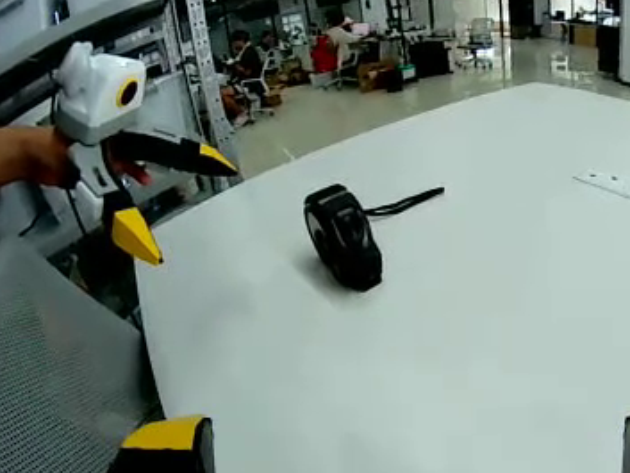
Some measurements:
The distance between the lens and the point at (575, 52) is 173.2 inches.
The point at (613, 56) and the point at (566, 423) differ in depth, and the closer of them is the point at (566, 423).
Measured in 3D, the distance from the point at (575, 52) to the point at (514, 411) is 254.1 inches.
